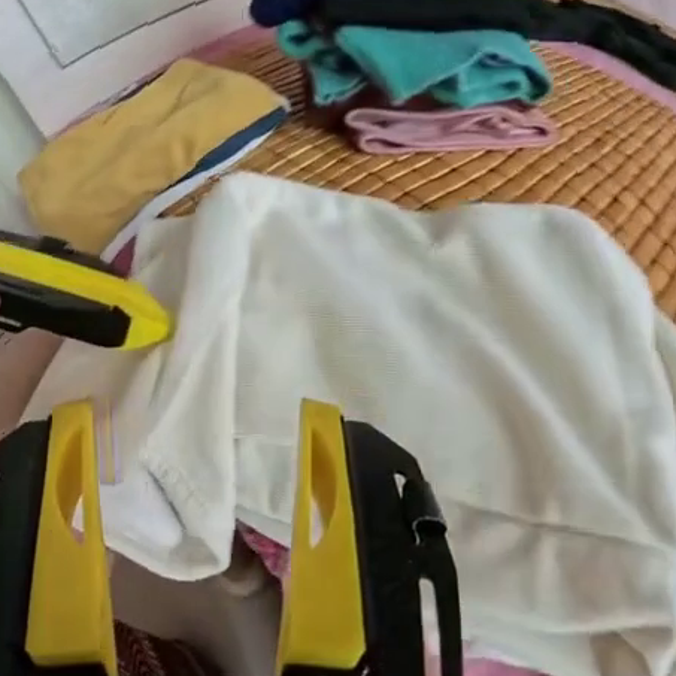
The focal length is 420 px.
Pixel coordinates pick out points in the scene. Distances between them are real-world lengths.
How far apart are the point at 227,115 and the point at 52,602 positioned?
0.48 metres

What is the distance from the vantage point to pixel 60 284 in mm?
147

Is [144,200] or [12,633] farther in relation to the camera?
[144,200]

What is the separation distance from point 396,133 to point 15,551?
517 millimetres

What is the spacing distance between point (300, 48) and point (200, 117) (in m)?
0.14

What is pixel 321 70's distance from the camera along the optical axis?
1.374ft

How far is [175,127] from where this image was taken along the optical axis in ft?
1.34

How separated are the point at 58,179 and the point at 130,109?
5.41 inches

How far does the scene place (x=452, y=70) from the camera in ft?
1.20

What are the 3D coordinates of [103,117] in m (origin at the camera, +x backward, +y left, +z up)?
(-0.470, 0.290, 0.315)

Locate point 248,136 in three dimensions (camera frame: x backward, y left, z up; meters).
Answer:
(-0.453, 0.089, 0.234)

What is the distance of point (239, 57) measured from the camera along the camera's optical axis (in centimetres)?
71.3

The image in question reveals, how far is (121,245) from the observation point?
41.6cm

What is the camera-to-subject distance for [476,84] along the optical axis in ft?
1.27

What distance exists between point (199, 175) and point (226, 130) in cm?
6.4

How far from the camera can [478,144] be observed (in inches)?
18.49

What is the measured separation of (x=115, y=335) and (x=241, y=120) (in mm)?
354

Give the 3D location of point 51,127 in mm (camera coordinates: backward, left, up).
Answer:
(-674, 546, 467)

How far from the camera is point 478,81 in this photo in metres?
0.39

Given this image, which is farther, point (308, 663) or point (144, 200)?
point (144, 200)
